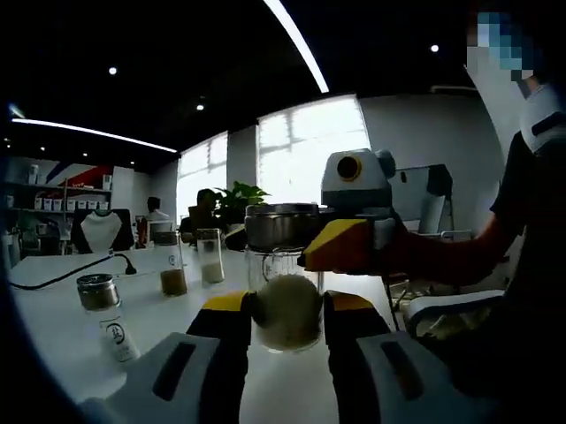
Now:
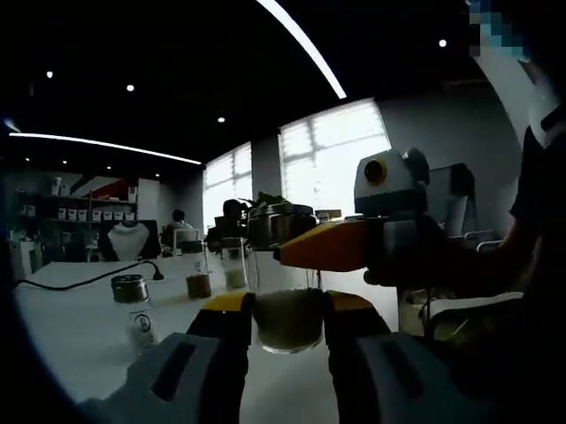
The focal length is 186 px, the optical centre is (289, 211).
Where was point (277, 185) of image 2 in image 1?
[252, 175]
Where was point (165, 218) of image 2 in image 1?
[139, 208]
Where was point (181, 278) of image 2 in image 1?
[155, 273]
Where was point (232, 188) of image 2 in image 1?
[206, 177]
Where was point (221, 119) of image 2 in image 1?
[200, 107]
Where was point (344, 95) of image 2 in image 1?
[327, 90]
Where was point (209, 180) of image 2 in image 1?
[183, 169]
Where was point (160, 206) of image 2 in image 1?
[134, 195]
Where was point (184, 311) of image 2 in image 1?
[158, 310]
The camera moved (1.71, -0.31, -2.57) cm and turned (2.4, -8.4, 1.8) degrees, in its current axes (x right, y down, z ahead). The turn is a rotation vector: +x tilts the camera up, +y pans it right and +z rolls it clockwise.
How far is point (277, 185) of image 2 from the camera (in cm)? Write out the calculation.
In image 1: (252, 175)
Lens distortion: small
Corrected for the turn = (252, 175) rotated by (-2.4, 8.4, -1.8) degrees = (279, 184)
Disparity in x = 279 - 277 = 2 px, too small to triangulate
Depth by eye ≈ 299.3 cm
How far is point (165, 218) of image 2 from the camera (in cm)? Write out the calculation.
In image 1: (139, 208)
Lens distortion: too large to triangulate
Depth by eye ≈ 434.9 cm
